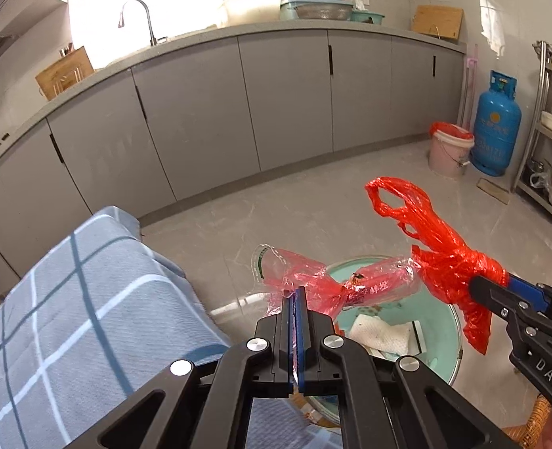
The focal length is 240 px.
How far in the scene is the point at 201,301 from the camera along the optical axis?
0.78 meters

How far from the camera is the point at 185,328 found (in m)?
0.18

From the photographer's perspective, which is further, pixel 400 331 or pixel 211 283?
pixel 211 283

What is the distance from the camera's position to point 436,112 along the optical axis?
4.341 feet

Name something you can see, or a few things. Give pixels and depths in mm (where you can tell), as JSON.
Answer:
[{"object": "grey-blue checked cloth", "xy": [74, 311]}, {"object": "tap", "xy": [152, 38]}, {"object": "pink bucket", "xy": [449, 153], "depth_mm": 1009}, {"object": "white paper towel", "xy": [380, 333], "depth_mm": 316}, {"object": "counter", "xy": [253, 28], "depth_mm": 730}, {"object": "blue gas cylinder", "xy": [497, 129]}]

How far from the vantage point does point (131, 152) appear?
0.86m

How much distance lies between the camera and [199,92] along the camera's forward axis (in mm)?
837

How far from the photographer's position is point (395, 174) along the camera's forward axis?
117.7 cm

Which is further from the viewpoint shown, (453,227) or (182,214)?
(182,214)

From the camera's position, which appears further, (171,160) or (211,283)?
(171,160)

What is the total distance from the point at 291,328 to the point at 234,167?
1081 mm

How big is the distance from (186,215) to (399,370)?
1176 millimetres

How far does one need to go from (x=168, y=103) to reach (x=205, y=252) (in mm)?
618

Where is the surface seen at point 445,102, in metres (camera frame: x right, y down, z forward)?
(1.196, -0.900, 1.289)

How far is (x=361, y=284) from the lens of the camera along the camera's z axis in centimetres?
14.9

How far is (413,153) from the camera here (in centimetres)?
133.2

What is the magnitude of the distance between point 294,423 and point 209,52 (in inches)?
41.21

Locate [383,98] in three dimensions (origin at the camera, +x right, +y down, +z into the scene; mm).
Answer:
(583, -705, 1137)
